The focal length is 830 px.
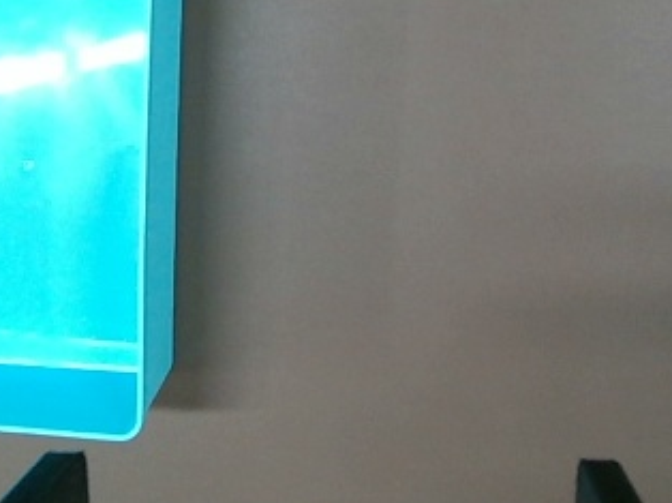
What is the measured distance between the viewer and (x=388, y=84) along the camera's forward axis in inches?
23.08

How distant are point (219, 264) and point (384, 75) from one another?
0.183 m

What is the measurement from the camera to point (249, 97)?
0.596 metres

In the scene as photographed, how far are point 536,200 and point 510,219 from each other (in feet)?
0.076

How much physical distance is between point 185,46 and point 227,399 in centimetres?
26.3

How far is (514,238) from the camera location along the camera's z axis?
0.598 m

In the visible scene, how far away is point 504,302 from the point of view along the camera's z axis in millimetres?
607

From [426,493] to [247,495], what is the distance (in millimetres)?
137

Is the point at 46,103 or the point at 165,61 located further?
the point at 46,103

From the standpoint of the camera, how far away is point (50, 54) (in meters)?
0.604

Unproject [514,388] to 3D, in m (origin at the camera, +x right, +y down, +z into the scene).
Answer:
(0.133, 0.101, 0.618)

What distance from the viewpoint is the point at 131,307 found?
0.632 m

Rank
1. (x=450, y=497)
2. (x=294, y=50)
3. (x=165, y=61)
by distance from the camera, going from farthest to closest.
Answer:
(x=450, y=497)
(x=294, y=50)
(x=165, y=61)

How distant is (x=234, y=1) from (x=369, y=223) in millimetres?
186

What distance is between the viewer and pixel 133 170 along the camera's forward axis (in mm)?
613

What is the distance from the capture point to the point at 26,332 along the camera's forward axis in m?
0.643

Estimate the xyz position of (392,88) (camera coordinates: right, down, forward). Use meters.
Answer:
(0.041, -0.117, 0.587)

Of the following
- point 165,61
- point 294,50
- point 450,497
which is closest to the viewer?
point 165,61

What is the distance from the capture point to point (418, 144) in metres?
0.592

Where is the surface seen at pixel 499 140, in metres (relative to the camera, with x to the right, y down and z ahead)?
(0.118, -0.080, 0.586)

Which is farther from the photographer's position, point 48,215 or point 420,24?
point 48,215

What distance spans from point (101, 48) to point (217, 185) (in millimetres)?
129

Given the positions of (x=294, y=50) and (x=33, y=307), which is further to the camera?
(x=33, y=307)
